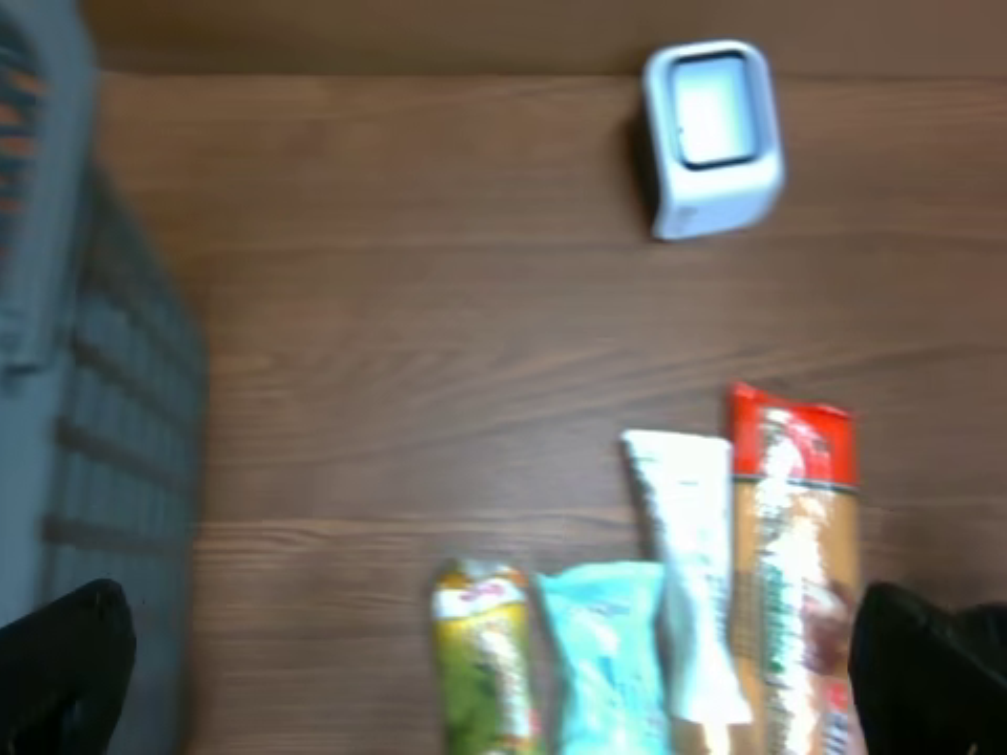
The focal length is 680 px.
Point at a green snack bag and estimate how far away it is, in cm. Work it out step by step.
Location: (481, 609)
Edge pixels: (439, 662), (527, 654)
Apparent span = √((527 − 439)² + (662 − 654)²) = 88 px
Real span ≈ 5.6 cm
Distance = focal length × real span ÷ apparent span = 680 × 5.6 ÷ 88 = 43.3 cm
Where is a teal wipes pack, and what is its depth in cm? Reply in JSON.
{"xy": [601, 598], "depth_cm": 44.3}
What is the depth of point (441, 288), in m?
0.532
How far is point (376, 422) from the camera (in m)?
0.499
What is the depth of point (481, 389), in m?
0.510
